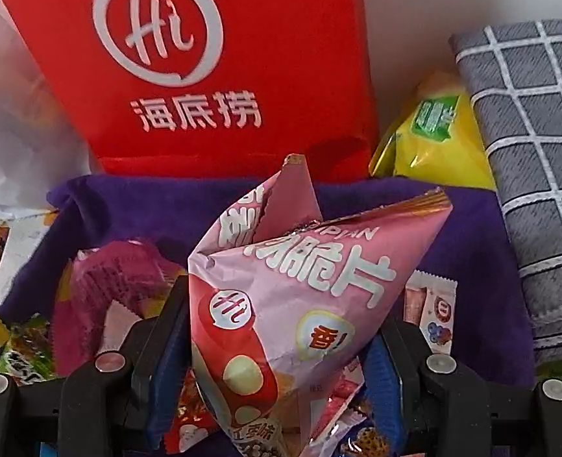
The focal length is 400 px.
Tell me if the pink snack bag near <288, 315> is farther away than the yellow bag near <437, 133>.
No

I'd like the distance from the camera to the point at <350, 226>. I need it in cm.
About 8.6 centimetres

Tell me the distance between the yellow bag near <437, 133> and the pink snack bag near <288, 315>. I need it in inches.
About 8.2 inches

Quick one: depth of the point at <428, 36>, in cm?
About 27.8 centimetres

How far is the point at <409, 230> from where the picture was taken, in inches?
About 3.2 inches

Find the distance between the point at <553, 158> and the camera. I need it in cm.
About 20.3 centimetres

